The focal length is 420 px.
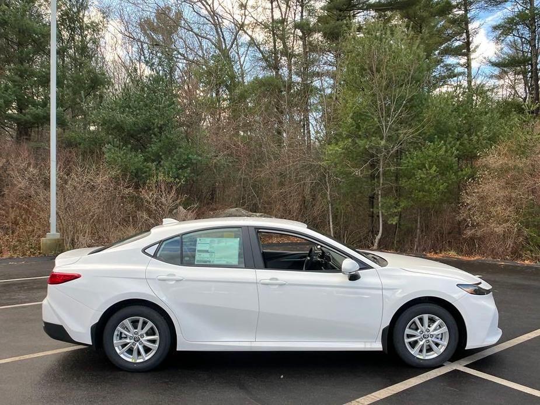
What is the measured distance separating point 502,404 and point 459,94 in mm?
12417

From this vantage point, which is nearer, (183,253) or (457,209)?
(183,253)

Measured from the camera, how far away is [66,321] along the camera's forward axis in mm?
4078

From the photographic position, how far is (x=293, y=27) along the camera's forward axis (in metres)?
22.2

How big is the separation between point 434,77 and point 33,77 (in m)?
17.5

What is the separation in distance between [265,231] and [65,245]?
31.9 feet

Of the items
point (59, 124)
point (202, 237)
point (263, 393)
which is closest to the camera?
point (263, 393)

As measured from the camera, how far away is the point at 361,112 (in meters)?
13.2

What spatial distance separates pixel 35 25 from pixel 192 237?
17.0 m

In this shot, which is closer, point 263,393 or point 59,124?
point 263,393

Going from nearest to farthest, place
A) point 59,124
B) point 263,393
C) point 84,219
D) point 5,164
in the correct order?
point 263,393, point 84,219, point 5,164, point 59,124

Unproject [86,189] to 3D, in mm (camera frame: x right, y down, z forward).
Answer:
(-5567, -399, 12711)

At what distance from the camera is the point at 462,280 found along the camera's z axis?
14.1 ft

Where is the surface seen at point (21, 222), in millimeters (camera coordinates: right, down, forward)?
(-7678, 604, 12922)

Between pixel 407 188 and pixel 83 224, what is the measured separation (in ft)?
33.7

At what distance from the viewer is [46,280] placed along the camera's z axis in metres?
8.45

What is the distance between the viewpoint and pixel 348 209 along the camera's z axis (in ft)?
54.5

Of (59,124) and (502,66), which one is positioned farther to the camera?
(502,66)

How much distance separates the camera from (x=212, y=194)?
18484 mm

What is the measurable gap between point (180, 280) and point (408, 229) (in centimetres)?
1310

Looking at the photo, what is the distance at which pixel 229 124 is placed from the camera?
1861 cm

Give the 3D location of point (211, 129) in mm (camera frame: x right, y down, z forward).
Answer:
(-2530, -3150, 18141)

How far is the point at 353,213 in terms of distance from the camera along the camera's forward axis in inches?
663
